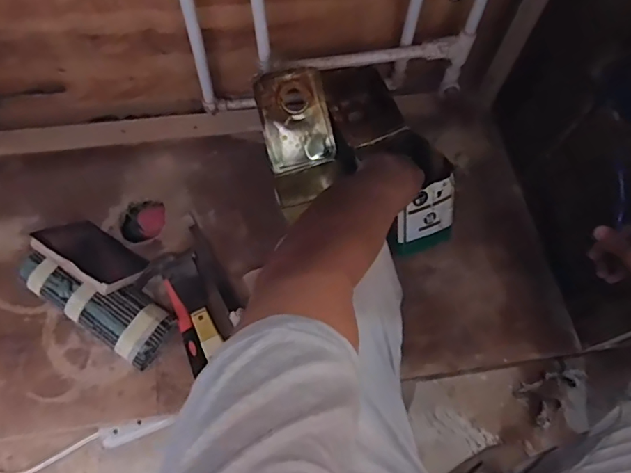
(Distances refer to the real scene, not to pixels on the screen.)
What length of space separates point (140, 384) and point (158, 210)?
304mm

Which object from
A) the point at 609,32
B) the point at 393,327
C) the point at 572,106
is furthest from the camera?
the point at 572,106

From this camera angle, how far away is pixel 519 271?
2.705 ft

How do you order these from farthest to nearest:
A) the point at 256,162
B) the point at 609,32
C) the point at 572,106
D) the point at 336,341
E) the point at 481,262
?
the point at 256,162
the point at 481,262
the point at 572,106
the point at 609,32
the point at 336,341

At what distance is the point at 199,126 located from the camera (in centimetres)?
91.0

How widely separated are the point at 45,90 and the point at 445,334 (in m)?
0.808

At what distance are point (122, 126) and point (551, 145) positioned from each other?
762 millimetres

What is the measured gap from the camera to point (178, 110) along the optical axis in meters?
0.972

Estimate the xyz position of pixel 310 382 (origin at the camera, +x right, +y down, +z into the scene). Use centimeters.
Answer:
(-0.3, 7.0, 23.2)

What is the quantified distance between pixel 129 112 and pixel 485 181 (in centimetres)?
70.7

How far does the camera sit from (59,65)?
2.718 ft

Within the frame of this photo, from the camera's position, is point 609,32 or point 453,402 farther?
point 453,402

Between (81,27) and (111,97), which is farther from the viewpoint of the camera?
(111,97)

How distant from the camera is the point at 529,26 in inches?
31.47

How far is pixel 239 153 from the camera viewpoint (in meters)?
0.921

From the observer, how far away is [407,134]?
0.816m

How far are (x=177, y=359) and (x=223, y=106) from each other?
48.1cm

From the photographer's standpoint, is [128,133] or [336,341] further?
[128,133]

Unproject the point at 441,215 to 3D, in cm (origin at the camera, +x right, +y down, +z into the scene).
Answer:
(19.4, -3.3, 74.2)

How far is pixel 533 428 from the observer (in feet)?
2.663

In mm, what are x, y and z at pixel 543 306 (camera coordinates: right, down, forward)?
(381, 117, 806)

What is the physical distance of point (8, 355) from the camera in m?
0.725

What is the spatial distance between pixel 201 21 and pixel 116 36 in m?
0.146
